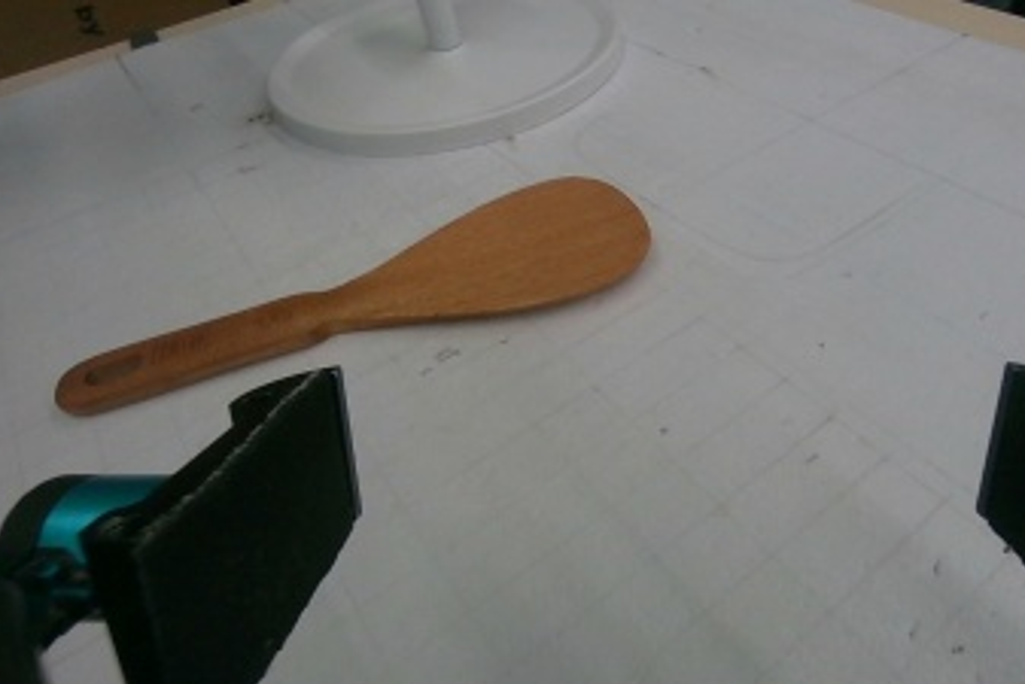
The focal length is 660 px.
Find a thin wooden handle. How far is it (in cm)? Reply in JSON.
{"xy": [162, 363], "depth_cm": 23.4}
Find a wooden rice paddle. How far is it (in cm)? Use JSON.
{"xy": [555, 241], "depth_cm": 26.2}
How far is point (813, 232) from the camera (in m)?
0.26
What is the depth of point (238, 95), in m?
0.40
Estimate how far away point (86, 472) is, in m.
0.21
